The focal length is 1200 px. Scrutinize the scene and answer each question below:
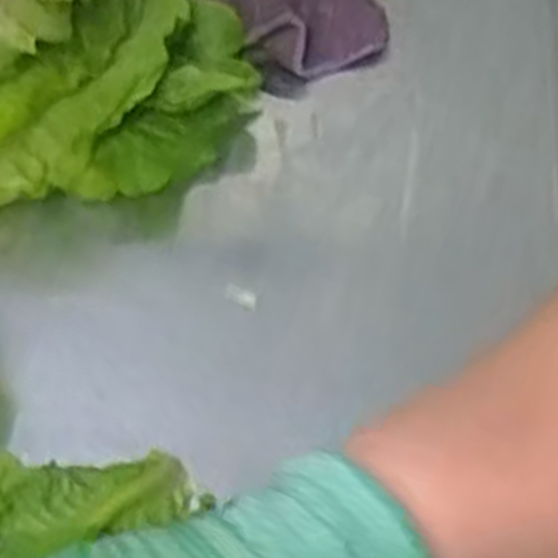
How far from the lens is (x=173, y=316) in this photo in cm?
53.7

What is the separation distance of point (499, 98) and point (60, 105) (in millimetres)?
229

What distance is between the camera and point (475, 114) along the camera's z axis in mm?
622

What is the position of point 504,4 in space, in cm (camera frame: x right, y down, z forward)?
(12.5, -15.3, 66.6)

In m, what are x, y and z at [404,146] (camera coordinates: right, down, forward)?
(0.064, -0.067, 0.608)

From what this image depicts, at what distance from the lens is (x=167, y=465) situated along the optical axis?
484 millimetres

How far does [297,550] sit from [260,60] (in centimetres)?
40.0

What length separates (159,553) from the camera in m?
0.251

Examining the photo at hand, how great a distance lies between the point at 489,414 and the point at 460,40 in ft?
1.309

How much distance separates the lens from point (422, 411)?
289 mm

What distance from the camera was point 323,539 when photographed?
25.3 centimetres

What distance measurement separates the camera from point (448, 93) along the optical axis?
2.020ft

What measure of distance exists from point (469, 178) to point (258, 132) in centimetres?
11.0

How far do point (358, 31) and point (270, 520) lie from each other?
0.407 meters

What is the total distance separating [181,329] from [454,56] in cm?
22.0

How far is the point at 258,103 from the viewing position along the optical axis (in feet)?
2.064

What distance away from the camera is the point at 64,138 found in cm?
56.9

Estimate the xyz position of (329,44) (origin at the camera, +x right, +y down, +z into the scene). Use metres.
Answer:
(0.026, -0.120, 0.615)
